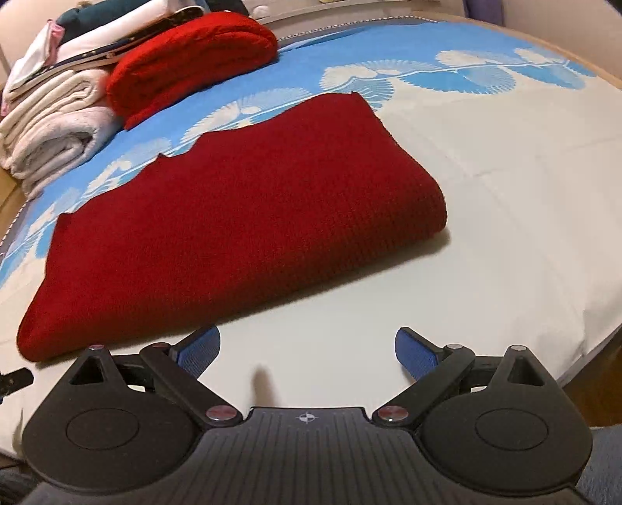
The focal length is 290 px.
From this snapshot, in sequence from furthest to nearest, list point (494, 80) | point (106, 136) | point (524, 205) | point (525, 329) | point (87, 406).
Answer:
point (106, 136) > point (494, 80) > point (524, 205) > point (525, 329) > point (87, 406)

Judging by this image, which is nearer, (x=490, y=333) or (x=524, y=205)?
(x=490, y=333)

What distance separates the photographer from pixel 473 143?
28.0 cm

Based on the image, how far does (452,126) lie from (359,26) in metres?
1.014

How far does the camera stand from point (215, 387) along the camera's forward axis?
0.185 metres

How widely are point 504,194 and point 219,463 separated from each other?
288 millimetres

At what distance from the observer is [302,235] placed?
203mm

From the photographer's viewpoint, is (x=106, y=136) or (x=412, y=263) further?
(x=106, y=136)

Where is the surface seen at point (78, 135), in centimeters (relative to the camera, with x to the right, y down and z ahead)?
(-80.0, -43.6, 68.9)

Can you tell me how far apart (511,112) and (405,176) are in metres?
0.300

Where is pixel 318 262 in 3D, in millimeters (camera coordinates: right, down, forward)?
(6, 0, 201)

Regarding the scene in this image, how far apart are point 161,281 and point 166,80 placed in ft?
2.738

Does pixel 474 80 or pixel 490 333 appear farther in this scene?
pixel 474 80

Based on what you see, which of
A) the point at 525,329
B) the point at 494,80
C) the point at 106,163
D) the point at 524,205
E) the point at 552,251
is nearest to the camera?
the point at 525,329

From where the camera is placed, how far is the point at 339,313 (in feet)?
0.653

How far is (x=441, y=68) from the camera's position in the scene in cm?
45.3

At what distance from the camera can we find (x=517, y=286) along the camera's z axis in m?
0.172

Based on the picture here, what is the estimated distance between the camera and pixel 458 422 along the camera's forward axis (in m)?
0.050

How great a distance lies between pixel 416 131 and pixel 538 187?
0.541ft

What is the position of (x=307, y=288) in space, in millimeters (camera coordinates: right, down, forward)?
(-2, 19, 218)

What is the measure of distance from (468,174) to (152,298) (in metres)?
0.311

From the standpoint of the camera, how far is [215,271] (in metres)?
0.209

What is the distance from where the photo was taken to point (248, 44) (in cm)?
68.4
